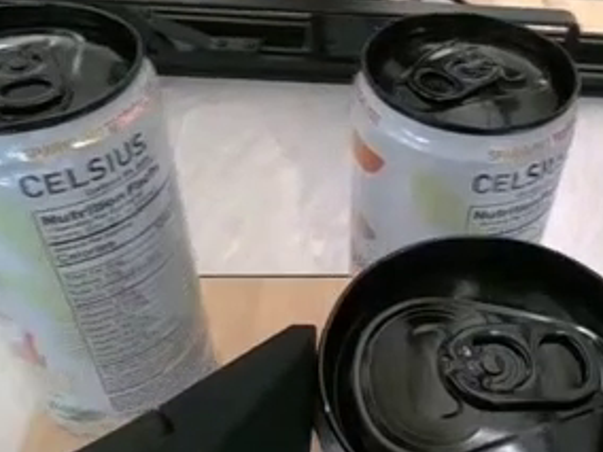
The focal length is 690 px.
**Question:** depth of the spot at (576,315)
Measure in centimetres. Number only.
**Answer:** 10.6

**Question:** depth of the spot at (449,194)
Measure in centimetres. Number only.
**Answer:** 16.0

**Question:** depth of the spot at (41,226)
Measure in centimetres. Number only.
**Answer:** 16.8

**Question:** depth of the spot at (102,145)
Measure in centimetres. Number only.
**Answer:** 16.2

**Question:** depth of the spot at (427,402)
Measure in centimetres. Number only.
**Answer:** 9.5

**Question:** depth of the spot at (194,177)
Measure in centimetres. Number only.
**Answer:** 47.2

